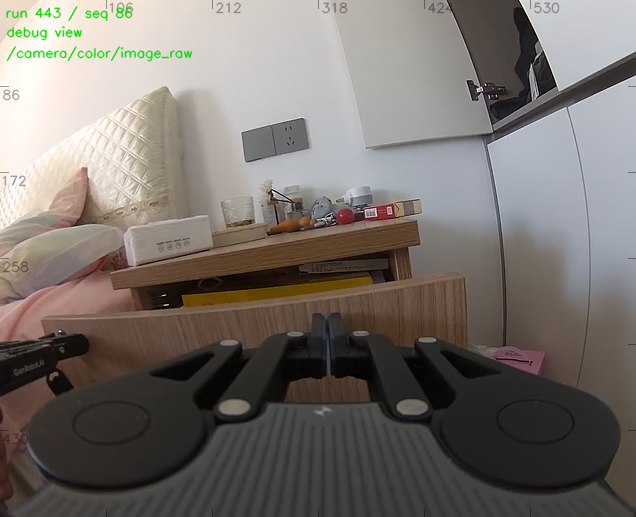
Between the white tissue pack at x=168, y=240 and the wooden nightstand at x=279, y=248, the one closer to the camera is the wooden nightstand.
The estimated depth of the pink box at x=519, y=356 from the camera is five hundred twenty millimetres.
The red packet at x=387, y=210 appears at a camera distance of four hundred twenty-five millimetres.
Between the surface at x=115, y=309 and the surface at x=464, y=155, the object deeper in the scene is the surface at x=464, y=155.
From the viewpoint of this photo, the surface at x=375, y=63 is six hundred fifty-three millimetres away.
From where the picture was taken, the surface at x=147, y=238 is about three hundred ninety-four millimetres away.
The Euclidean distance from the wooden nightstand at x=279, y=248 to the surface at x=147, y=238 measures two hundred twenty-seven millimetres.
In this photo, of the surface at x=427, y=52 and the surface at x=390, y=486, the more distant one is the surface at x=427, y=52.
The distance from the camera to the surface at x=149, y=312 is one hundred eighty-two millimetres.
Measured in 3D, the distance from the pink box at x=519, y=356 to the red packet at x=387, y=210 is four hundred forty-five millimetres.
